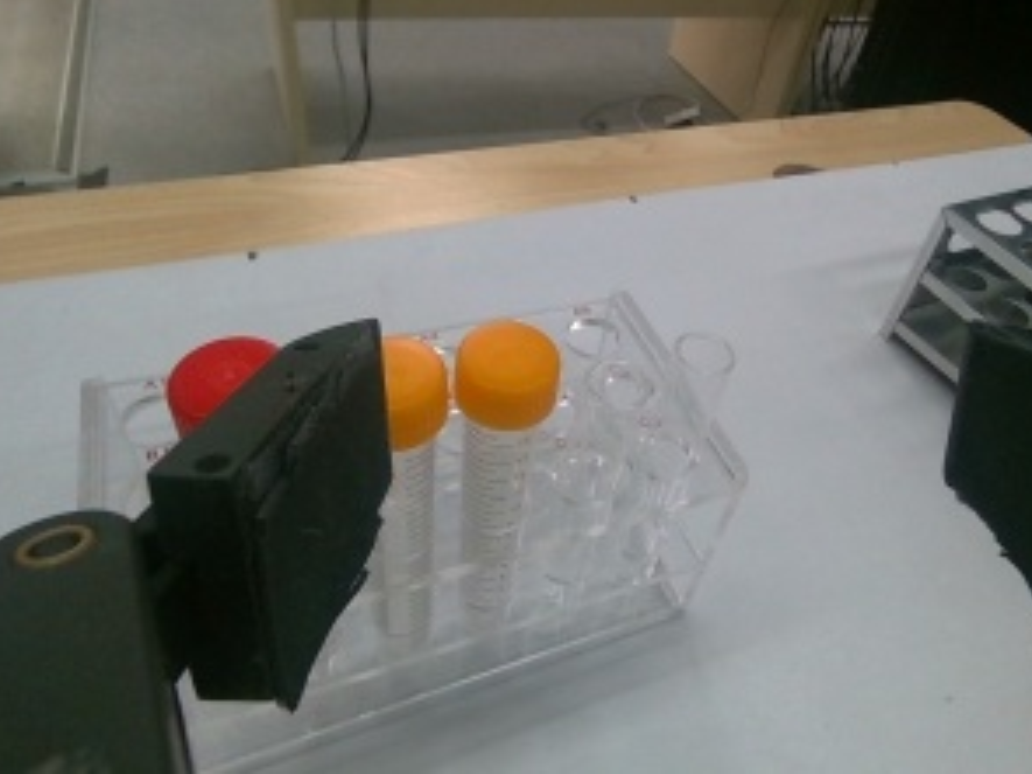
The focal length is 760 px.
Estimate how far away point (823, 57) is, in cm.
183.6
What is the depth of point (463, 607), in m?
0.199
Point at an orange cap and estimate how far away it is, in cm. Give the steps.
Location: (505, 387)
Edges: (507, 323), (507, 429)
Size in pixels = 429 − 323 = 106 px
Actual size ≈ 2.1 cm
Depth = focal length × actual size ÷ size in pixels = 760 × 2.1 ÷ 106 = 15.1 cm
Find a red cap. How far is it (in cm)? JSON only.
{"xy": [218, 365], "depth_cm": 11.5}
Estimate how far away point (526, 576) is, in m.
0.204
